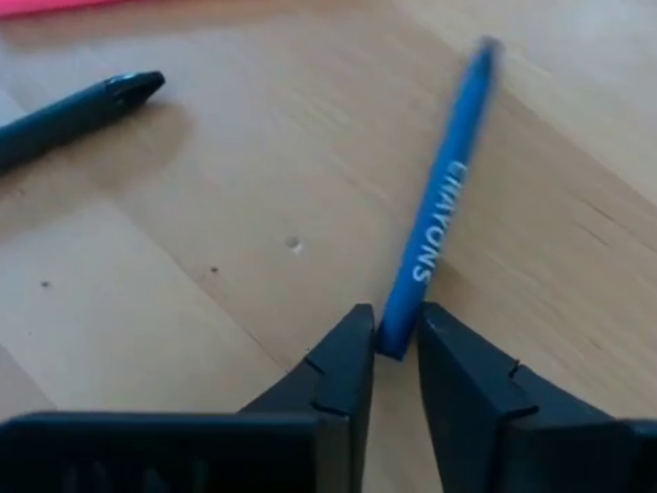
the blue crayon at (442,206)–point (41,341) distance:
4 inches
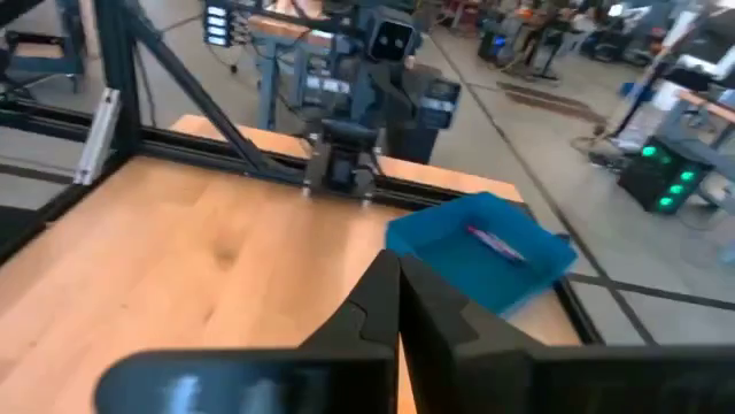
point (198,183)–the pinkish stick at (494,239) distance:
20 inches
